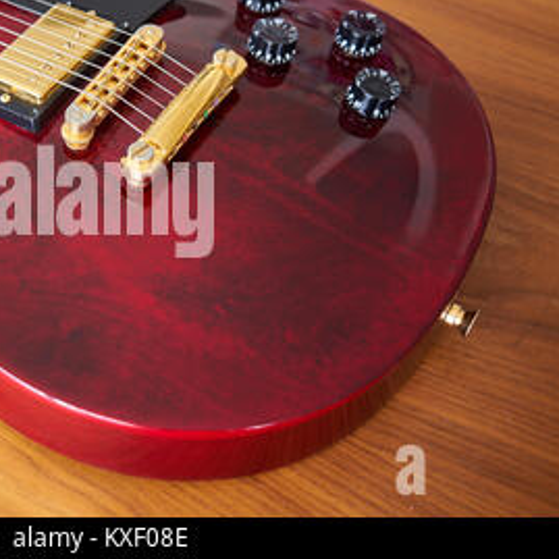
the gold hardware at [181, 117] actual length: 84 mm
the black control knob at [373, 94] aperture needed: 28 mm
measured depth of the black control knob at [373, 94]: 622 mm
